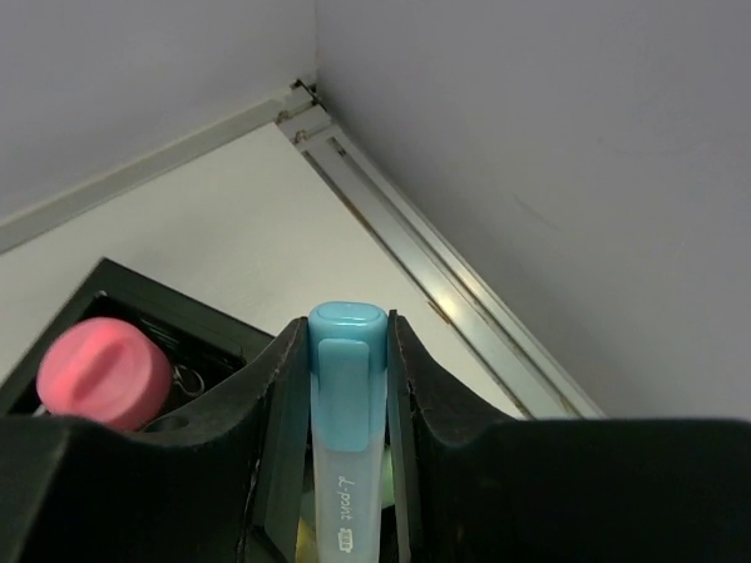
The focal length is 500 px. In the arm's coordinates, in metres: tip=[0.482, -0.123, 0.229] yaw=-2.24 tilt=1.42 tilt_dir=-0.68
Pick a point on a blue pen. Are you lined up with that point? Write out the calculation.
Blue pen: at (346, 330)
Going straight down, the gripper lands at: (350, 329)
Error right in the image ≈ -0.001 m
Error up in the image ≈ -0.006 m
Image right, in the arm's axes = (cos(yaw), sin(yaw)) = (cos(-2.24), sin(-2.24)) = (-0.620, -0.784)
Image up, in the arm's axes = (-sin(yaw), cos(yaw)) = (0.784, -0.620)
Move = error right · image right + error up · image up = -0.001 · (-0.620, -0.784) + (-0.006) · (0.784, -0.620) = (-0.004, 0.005) m
Target = tip + move = (0.482, -0.123) + (-0.004, 0.005) = (0.478, -0.118) m
Distance to move = √((-0.004)² + 0.005²) = 0.006 m
Lined up (within 0.02 m)? 0.006 < 0.02, so yes
